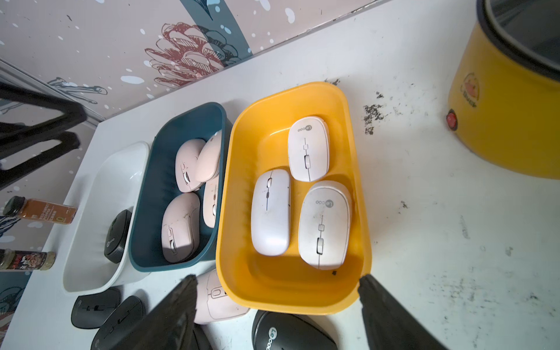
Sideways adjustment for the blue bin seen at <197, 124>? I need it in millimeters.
158 millimeters to the left
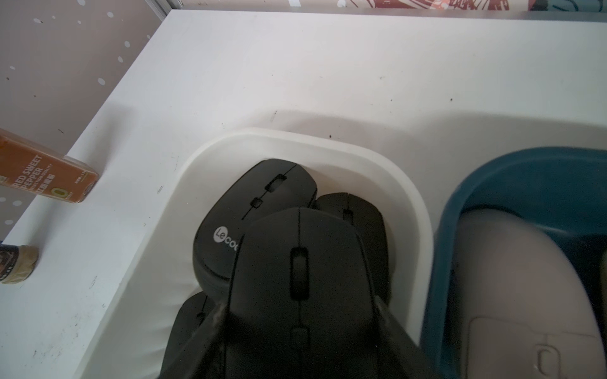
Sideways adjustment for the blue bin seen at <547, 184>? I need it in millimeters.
125 millimeters to the right
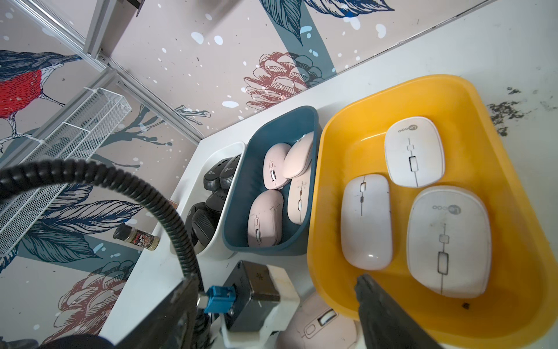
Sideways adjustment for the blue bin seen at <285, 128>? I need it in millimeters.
14 millimeters to the right
